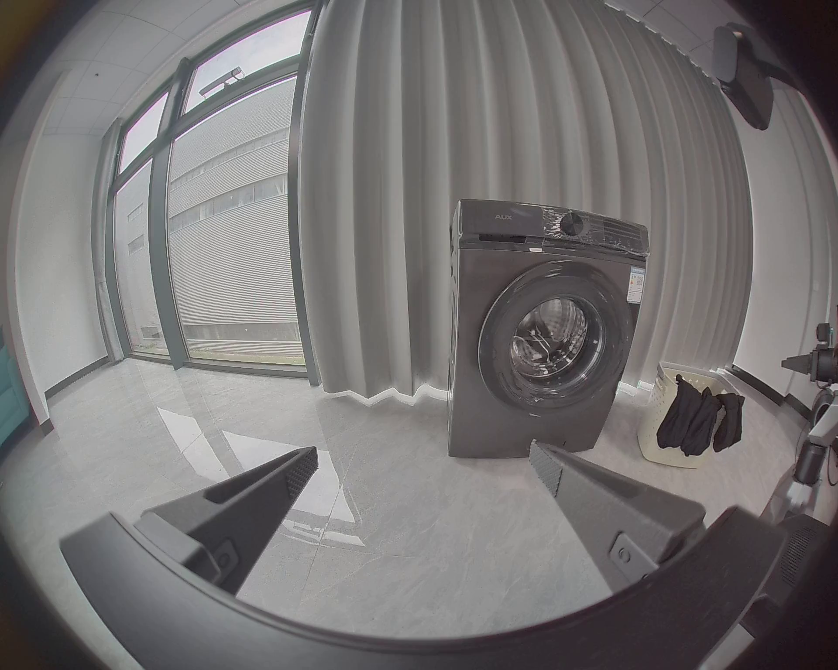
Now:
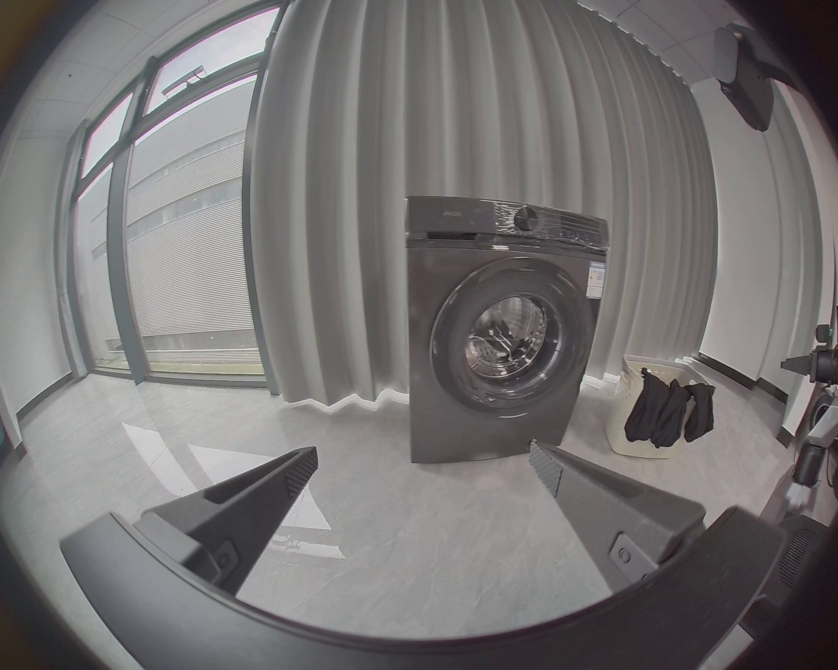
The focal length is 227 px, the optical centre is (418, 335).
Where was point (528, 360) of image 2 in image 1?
[569, 360]
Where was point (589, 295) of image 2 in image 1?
[630, 299]
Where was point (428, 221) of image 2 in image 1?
[480, 224]
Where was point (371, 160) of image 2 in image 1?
[416, 162]
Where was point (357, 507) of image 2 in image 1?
[394, 496]
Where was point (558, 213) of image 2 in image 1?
[602, 219]
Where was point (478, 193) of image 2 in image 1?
[520, 197]
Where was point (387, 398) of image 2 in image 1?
[425, 393]
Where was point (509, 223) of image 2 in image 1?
[556, 228]
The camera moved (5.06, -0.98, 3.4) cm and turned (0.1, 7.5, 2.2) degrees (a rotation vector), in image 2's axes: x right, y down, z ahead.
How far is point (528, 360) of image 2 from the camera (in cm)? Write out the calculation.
In image 1: (569, 360)
Lens distortion: too large to triangulate
Depth by eye: about 69.5 cm
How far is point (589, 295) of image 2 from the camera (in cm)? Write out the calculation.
In image 1: (630, 299)
Lens distortion: too large to triangulate
Depth by eye: about 56.6 cm
